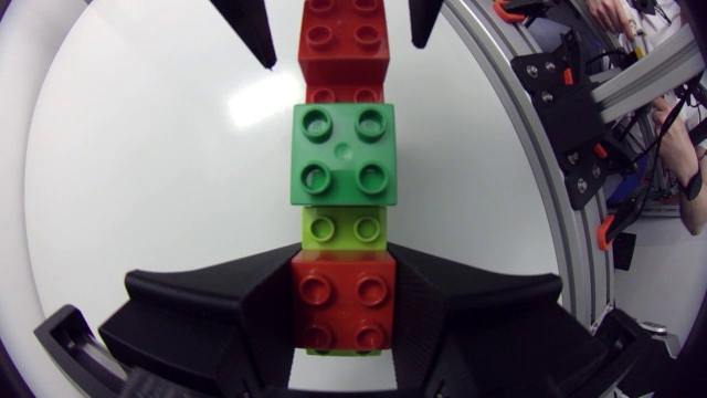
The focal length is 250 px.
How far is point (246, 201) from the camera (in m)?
0.196
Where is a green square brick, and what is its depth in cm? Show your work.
Location: (343, 173)
Endpoints: (292, 154), (394, 154)
Size in pixels = 394 - 292 = 102 px
Real size ≈ 3.2 cm
Depth = focal length · real size / size in pixels = 250 · 3.2 / 102 = 7.8 cm
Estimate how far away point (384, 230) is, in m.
0.093
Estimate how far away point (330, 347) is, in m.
0.071
